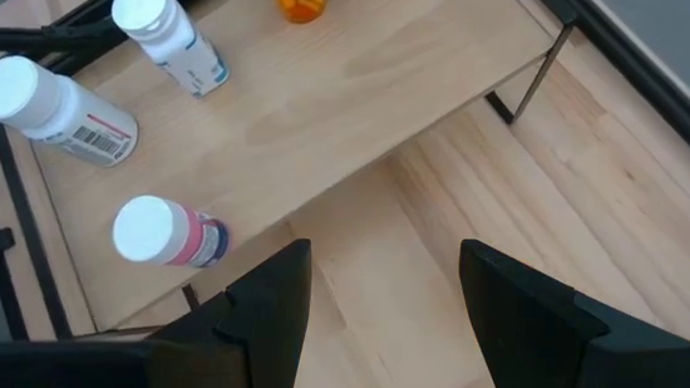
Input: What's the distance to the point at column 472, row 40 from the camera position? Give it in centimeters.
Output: 31.0
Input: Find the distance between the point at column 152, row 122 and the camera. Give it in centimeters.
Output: 34.2
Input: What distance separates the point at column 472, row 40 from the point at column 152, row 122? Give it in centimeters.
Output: 26.9
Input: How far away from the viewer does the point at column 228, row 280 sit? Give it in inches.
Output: 17.8
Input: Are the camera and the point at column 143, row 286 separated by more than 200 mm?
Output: Yes
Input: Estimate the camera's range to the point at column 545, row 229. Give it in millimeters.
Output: 406
